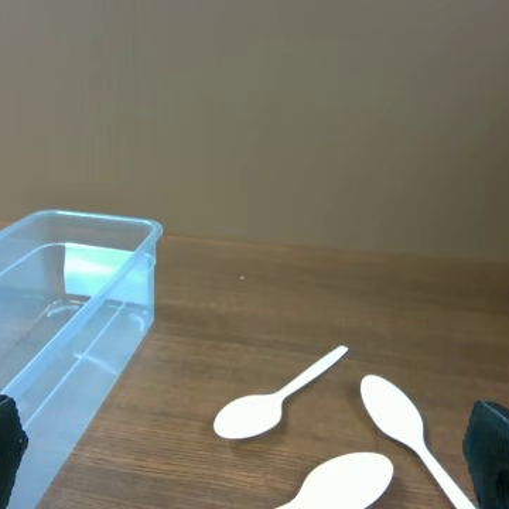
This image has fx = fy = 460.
> the white spoon at [249, 416] less than 0.4 metres from the end effector fingertips
Answer yes or no.
Yes.
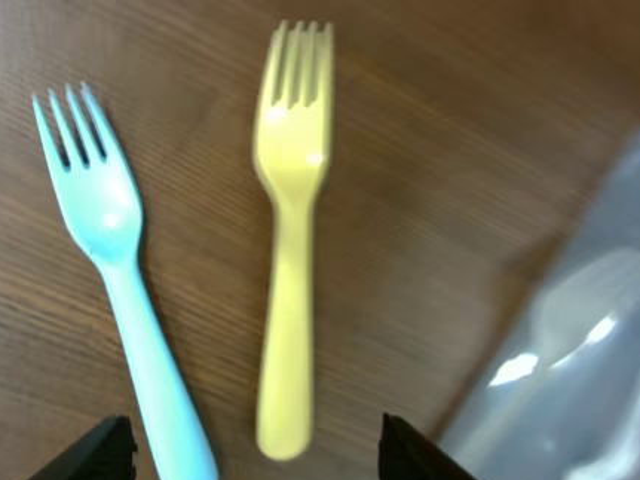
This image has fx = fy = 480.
> the yellow fork less than 0.2 metres from the end effector fingertips
Answer yes or no.
Yes.
